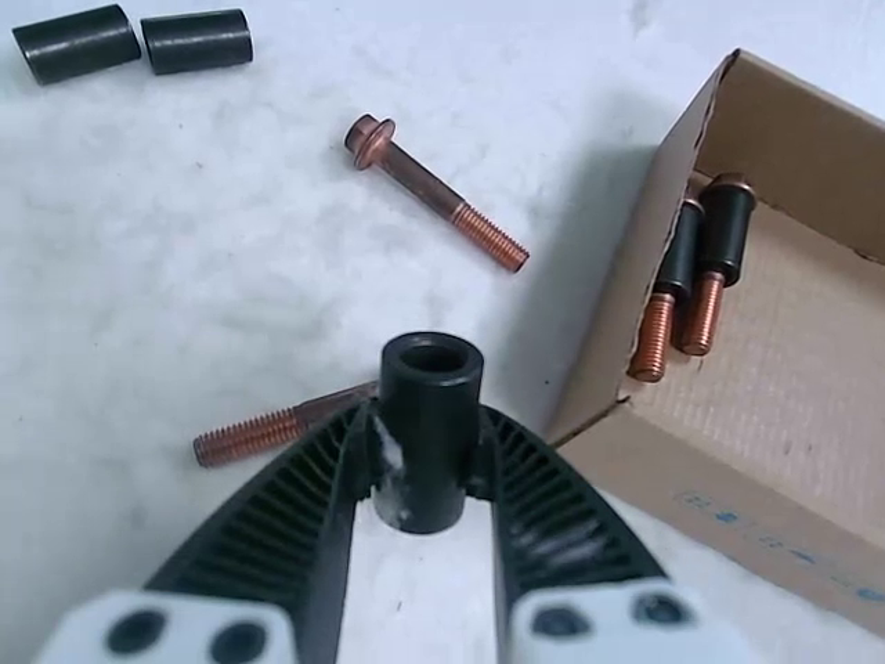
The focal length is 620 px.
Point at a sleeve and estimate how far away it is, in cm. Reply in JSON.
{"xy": [430, 417], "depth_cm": 11.6}
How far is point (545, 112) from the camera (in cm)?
25.5
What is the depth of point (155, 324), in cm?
18.4
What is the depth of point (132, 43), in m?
0.21
